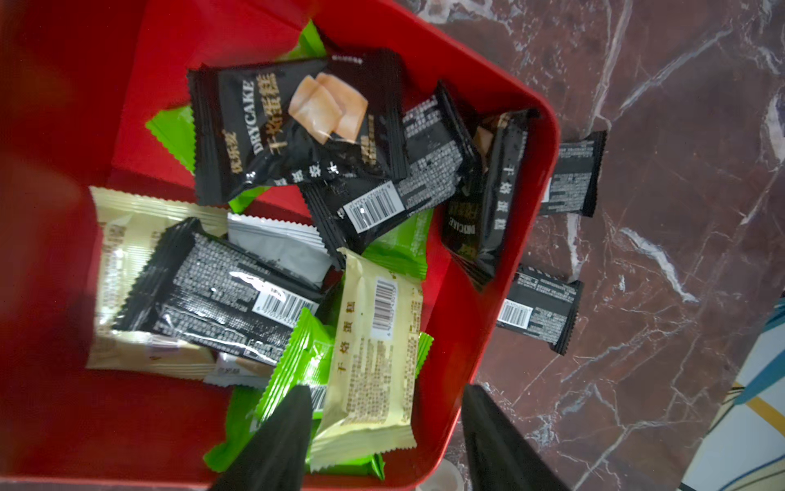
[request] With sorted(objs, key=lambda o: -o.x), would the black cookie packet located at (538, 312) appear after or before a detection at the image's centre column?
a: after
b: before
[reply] b: before
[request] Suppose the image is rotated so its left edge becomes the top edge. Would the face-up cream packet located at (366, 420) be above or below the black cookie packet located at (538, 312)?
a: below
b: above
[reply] b: above
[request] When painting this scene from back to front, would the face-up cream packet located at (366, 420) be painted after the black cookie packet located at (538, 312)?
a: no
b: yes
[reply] b: yes
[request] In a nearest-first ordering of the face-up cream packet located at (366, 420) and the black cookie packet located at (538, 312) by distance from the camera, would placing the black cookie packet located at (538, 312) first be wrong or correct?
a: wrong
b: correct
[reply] a: wrong
